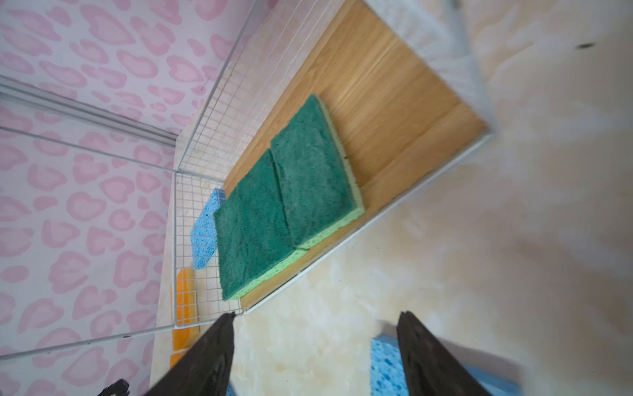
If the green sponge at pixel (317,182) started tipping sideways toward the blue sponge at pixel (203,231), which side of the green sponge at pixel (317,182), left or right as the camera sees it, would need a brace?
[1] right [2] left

2

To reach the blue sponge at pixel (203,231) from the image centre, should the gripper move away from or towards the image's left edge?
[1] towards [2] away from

1

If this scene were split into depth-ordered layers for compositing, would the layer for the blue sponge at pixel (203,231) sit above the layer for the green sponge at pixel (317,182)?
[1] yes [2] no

2

